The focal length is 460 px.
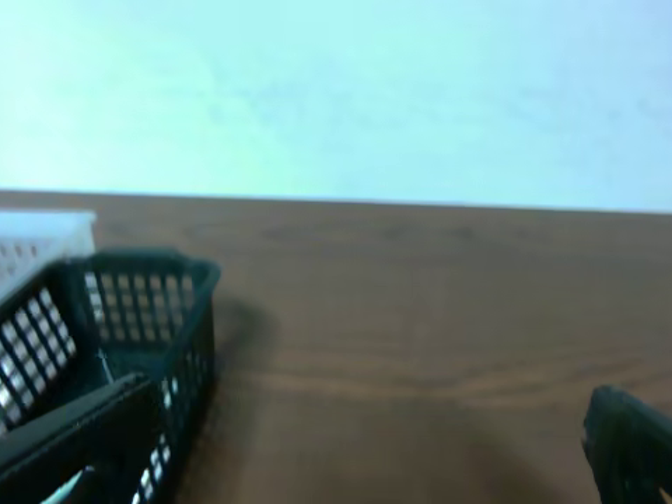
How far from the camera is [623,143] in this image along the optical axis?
544 mm

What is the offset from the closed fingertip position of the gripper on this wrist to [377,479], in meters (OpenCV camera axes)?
(0.019, 0.105, 0.181)

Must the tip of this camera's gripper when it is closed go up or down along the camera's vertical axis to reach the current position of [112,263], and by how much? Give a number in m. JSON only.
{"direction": "up", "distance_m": 0.026}

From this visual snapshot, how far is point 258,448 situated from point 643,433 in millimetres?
266

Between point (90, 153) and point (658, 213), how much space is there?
30.30 inches

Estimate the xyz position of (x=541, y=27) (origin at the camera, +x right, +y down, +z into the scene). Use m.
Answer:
(0.228, -0.250, 0.484)

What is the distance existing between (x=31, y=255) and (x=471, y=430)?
1.247 ft

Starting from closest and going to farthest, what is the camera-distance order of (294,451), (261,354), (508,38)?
(294,451) < (261,354) < (508,38)

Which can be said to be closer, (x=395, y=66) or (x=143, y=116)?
(x=395, y=66)

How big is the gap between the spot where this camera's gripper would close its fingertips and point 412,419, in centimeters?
23.8

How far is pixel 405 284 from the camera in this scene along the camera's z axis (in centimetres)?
45.4

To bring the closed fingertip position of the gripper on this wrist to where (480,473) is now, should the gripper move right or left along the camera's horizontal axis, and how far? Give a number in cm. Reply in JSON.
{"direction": "right", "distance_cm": 8.3}

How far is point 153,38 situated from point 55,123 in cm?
18.5

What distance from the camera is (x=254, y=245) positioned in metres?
0.528

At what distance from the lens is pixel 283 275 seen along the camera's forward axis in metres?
0.474

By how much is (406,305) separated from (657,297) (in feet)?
0.825

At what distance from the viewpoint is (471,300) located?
1.412 feet

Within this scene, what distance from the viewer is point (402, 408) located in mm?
322

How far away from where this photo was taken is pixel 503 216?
1.913 feet

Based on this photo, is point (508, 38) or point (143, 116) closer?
point (508, 38)

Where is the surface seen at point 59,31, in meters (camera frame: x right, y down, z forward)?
(-0.316, -0.253, 0.541)

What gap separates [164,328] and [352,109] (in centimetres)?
33.7

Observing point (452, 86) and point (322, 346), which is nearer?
point (322, 346)

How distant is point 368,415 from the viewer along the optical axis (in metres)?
0.318

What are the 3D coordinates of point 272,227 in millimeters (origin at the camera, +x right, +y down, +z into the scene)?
(-76, -30, 565)

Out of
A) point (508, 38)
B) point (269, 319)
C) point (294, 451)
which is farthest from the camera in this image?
point (508, 38)

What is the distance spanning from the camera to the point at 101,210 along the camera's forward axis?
615 millimetres
